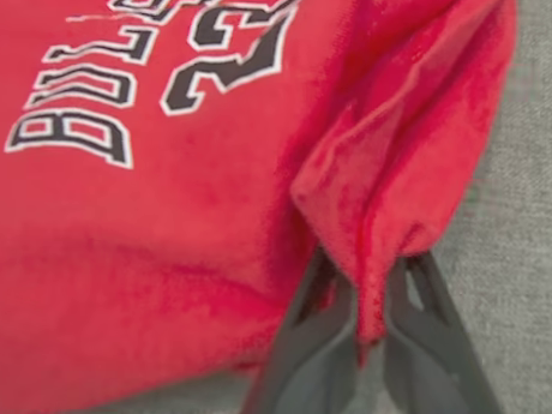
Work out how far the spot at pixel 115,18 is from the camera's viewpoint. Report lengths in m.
0.145 m
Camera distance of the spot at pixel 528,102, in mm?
132 mm
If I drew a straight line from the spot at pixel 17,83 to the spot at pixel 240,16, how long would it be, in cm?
5.3 cm
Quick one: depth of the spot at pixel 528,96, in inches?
5.2 in
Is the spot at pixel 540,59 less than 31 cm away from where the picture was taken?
yes
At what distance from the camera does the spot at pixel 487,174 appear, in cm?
12.7 cm
